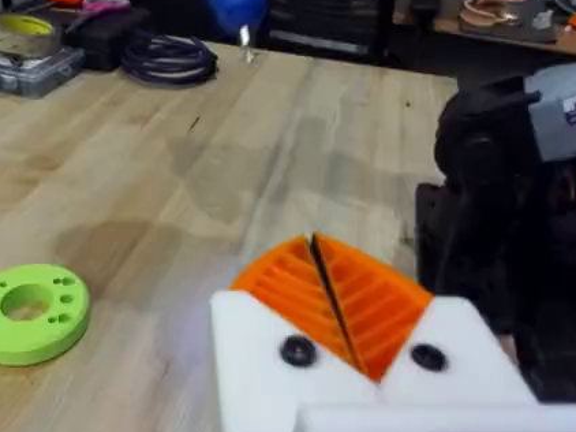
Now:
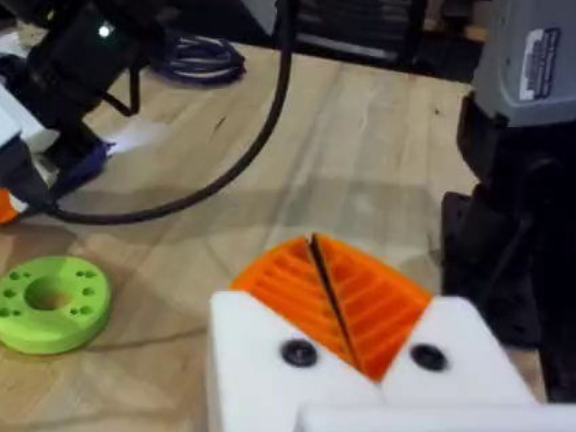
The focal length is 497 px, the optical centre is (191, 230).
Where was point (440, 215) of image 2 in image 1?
[414, 207]
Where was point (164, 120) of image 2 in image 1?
[138, 122]
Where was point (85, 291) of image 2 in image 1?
[63, 299]
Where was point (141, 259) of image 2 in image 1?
[118, 264]
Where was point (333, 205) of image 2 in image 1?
[309, 201]
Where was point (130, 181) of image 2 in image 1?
[105, 185]
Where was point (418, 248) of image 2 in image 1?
[395, 241]
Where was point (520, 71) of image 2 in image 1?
moved
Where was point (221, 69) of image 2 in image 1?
[194, 68]
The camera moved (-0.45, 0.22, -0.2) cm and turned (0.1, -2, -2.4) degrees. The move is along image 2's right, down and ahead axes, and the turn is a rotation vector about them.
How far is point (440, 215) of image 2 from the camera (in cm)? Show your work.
Same point in image 1: (414, 207)
Lens distortion: small
Corrected for the turn = (414, 207) rotated by (-0.1, 2, 2.4) degrees = (436, 217)
Shift in x = 436 - 440 = -4 px, too small to triangulate
Estimated depth ≈ 51.5 cm
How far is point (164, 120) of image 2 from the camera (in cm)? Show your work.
Same point in image 1: (138, 122)
Lens distortion: small
Corrected for the turn = (138, 122) rotated by (-0.1, 2, 2.4) degrees = (160, 121)
Shift in x = 160 - 164 = -4 px, too small to triangulate
Estimated depth ≈ 65.4 cm
